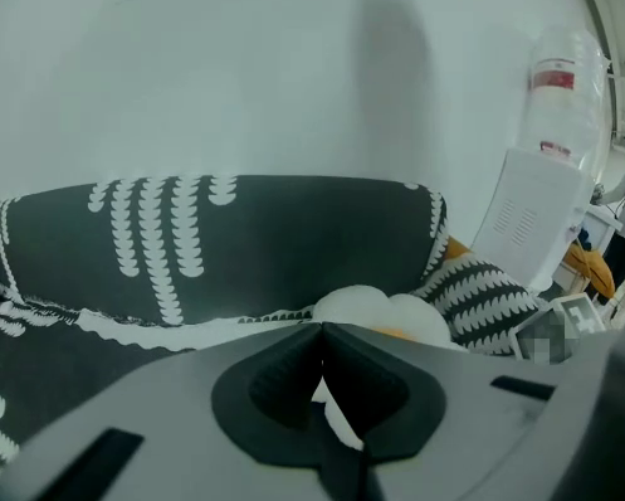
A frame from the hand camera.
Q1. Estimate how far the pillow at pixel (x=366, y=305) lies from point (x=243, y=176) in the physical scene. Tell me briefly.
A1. The actual distance between point (x=243, y=176) and the pillow at pixel (x=366, y=305) is close to 34.3 centimeters.

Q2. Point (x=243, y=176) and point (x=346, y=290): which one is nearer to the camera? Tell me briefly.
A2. Point (x=243, y=176) and point (x=346, y=290) differ in depth, and the closer of them is point (x=243, y=176).

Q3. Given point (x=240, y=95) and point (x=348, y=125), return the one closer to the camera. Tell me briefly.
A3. Between point (x=348, y=125) and point (x=240, y=95), the nearer to the camera turns out to be point (x=240, y=95).

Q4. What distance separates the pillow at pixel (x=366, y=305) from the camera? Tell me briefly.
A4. In camera coordinates, the pillow at pixel (x=366, y=305) has a depth of 36.7 centimeters.

